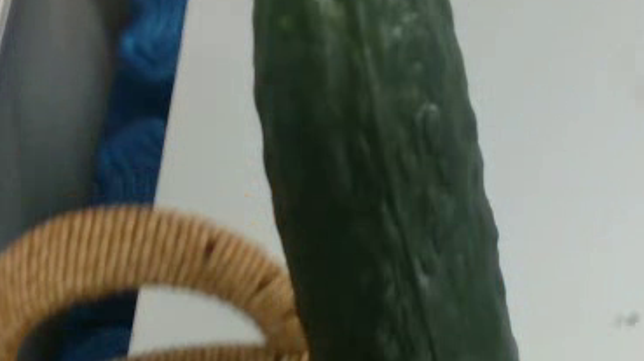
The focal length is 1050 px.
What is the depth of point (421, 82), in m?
0.14
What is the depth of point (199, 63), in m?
0.48
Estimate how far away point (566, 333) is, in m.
0.39
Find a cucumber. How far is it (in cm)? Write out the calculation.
Pixel: (386, 229)
Edge pixels: (297, 297), (498, 259)
Size in the image = √((498 - 297)² + (297 - 259)²) = 205 px
Real size ≈ 3.0 cm
Distance from the camera = focal length × real size / size in the image = 1050 × 3.0 / 205 = 15.4 cm
